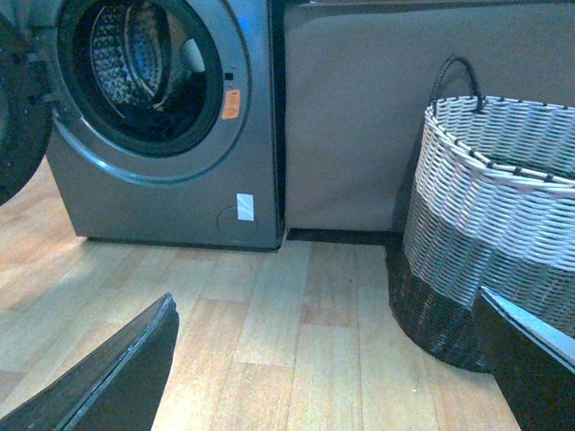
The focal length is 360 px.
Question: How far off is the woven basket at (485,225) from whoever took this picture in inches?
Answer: roughly 21 inches

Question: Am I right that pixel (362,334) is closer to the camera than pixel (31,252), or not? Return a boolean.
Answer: true

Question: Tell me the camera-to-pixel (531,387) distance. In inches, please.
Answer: roughly 3 inches

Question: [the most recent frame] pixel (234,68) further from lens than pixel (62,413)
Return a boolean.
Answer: true

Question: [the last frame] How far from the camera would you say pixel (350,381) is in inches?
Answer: roughly 26 inches

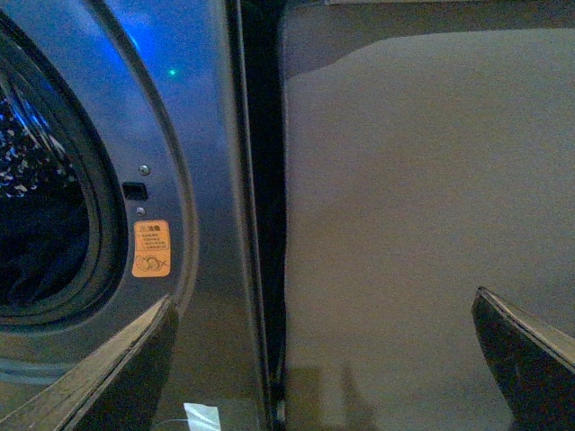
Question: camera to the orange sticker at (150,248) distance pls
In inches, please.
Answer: roughly 11 inches

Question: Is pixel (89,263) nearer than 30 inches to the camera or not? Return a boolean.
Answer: true

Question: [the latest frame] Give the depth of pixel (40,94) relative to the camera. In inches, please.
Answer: roughly 9 inches

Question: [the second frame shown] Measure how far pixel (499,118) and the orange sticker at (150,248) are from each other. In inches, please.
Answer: roughly 10 inches

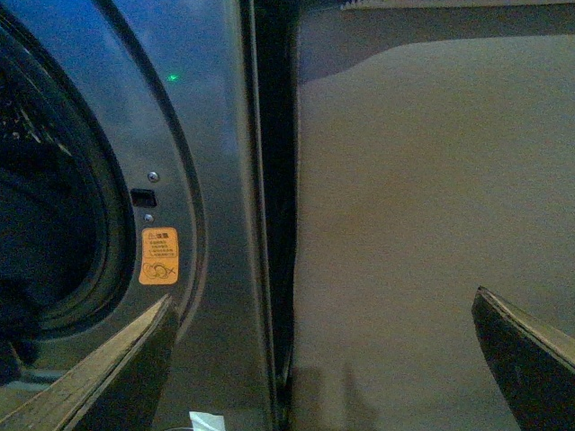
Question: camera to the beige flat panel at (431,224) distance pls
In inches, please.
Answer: roughly 10 inches

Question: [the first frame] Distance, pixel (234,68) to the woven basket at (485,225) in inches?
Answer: roughly 22 inches

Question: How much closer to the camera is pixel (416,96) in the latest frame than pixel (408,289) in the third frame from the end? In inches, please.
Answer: 20 inches

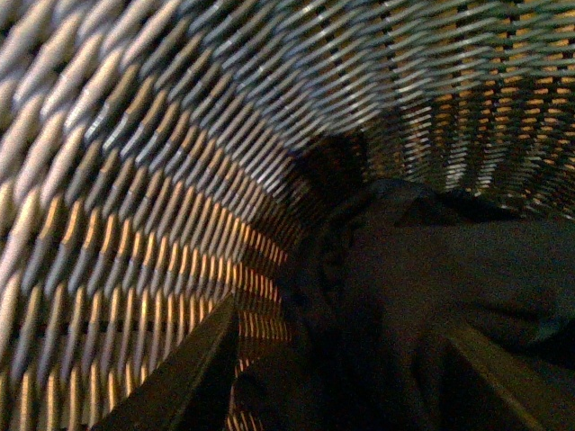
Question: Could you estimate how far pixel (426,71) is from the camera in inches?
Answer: roughly 8 inches

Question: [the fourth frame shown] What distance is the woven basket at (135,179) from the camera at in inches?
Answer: roughly 6 inches

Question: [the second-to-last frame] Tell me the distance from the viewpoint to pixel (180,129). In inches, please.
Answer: roughly 9 inches

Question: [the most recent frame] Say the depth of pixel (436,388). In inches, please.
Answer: roughly 3 inches

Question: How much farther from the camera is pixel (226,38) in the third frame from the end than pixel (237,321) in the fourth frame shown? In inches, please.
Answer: 4 inches

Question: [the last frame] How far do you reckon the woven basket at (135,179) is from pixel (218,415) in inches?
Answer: roughly 4 inches

